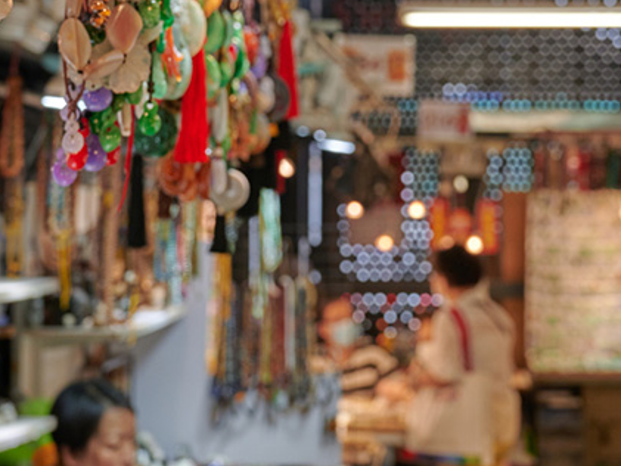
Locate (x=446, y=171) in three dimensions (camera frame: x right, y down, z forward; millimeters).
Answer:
(1044, -472, 10852)

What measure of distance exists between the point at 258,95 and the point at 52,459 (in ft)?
7.07

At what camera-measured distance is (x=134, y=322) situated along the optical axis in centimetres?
522

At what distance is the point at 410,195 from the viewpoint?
11154 millimetres

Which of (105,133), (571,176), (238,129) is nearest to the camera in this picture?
(105,133)

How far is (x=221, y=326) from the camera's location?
6580 mm

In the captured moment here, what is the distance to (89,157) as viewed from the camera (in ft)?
6.33

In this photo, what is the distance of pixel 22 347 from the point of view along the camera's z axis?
15.7ft

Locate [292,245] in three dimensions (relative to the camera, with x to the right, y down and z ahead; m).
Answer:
(-0.09, 0.06, 7.35)

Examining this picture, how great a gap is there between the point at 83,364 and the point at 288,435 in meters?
1.47

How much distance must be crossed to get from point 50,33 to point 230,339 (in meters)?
3.03

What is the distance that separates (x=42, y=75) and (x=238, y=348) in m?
2.26

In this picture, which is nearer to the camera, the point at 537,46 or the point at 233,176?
the point at 233,176

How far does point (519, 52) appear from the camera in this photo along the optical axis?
36.6ft

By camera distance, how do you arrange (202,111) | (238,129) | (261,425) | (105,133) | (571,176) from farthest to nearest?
1. (571,176)
2. (261,425)
3. (238,129)
4. (202,111)
5. (105,133)

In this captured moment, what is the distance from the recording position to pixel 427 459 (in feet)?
23.9

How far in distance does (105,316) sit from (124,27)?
3184mm

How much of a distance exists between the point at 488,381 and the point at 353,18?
171 inches

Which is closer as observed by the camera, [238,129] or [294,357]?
[238,129]

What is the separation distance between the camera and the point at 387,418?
25.7 ft

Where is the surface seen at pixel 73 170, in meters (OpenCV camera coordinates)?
(-0.30, -0.08, 1.81)

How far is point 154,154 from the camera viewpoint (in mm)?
2344
